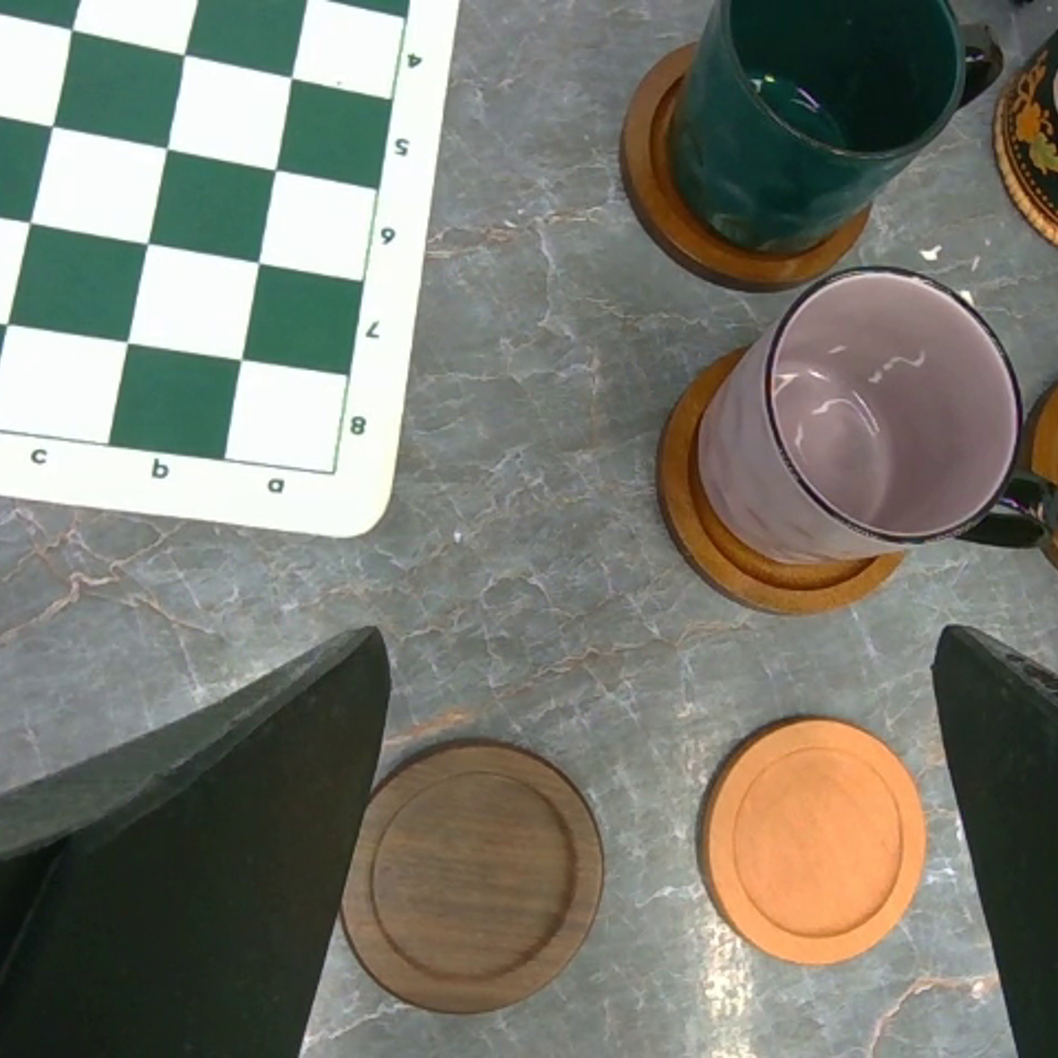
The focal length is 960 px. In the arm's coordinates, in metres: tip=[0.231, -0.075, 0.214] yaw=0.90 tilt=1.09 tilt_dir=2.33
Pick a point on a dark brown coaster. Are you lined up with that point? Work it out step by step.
Dark brown coaster: at (743, 270)
Where the gripper would land if lowered straight down: (522, 692)
Gap right in the picture ≈ 0.083 m
Gap up in the picture ≈ 0.167 m
Picture right, in the arm's axes = (cos(yaw), sin(yaw)) = (cos(0.90), sin(0.90)) = (0.622, 0.783)
Picture up, in the arm's axes = (-sin(yaw), cos(yaw)) = (-0.783, 0.622)
Move = gap right × picture right + gap up × picture up = 0.083 × (0.622, 0.783) + 0.167 × (-0.783, 0.622) = (-0.079, 0.169) m
New position = tip + move = (0.231, -0.075) + (-0.079, 0.169) = (0.152, 0.094) m
Distance to move = √((-0.079)² + 0.169²) = 0.187 m
Lined up (within 0.02 m)? 0.187 ≥ 0.02, so no
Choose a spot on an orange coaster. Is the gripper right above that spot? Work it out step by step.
Orange coaster: at (816, 836)
Where the gripper would land if lowered straight down: (522, 692)
Gap right in the picture ≈ 0.112 m
Gap up in the picture ≈ -0.054 m
Picture right, in the arm's axes = (cos(yaw), sin(yaw)) = (cos(0.90), sin(0.90)) = (0.622, 0.783)
Picture up, in the arm's axes = (-sin(yaw), cos(yaw)) = (-0.783, 0.622)
Move = gap right × picture right + gap up × picture up = 0.112 × (0.622, 0.783) + (-0.054) × (-0.783, 0.622) = (0.112, 0.054) m
New position = tip + move = (0.231, -0.075) + (0.112, 0.054) = (0.343, -0.021) m
Distance to move = √(0.112² + 0.054²) = 0.124 m
Lined up (within 0.02 m)? 0.124 ≥ 0.02, so no
